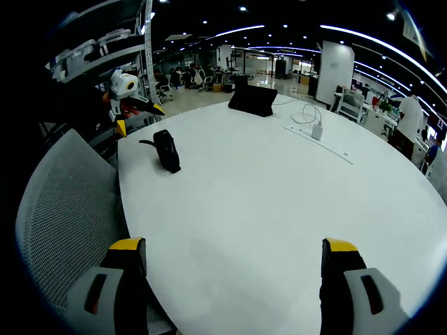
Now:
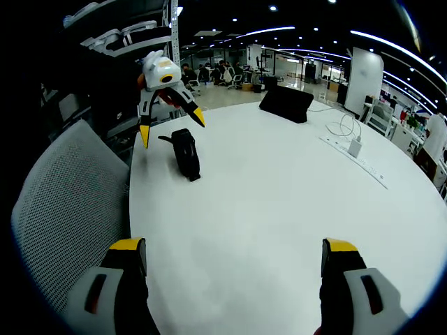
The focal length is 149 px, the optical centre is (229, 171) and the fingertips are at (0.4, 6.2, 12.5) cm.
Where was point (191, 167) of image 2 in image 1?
[172, 162]
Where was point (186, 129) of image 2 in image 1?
[165, 130]
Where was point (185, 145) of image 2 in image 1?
[166, 143]
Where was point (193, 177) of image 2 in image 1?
[175, 170]
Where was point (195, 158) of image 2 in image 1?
[175, 154]
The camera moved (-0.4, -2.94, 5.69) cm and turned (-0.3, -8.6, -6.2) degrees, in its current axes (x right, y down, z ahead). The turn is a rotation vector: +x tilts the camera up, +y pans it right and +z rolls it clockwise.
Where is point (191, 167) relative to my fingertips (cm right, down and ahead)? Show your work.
Same point in image 1: (172, 162)
Lens distortion: too large to triangulate
Depth by eye ≈ 29.5 cm
Right of the camera ≈ -7.7 cm
Down from the camera ≈ -0.7 cm
Offset = (right, down, depth) - fingertips = (-7.7, -0.7, 29.5) - (0.4, 6.2, 12.5) = (-8.1, -6.9, 17.0) cm
Is that point where the fingertips would close? no
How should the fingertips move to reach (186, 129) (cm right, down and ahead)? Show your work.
Same point in image 1: (165, 130)
Lens distortion: small
With the camera's turn undone = (165, 130) rotated by (0.3, 8.6, 6.2) degrees = (194, 126)
Disparity in x = 194 - 186 = 8 px, too small to triangulate
Depth by eye ≈ 30.4 cm
Right of the camera ≈ -9.5 cm
Down from the camera ≈ -9.0 cm
Offset = (right, down, depth) - fingertips = (-9.5, -9.0, 30.4) - (0.4, 6.2, 12.5) = (-9.9, -15.2, 17.9) cm
Is that point where the fingertips would close? no
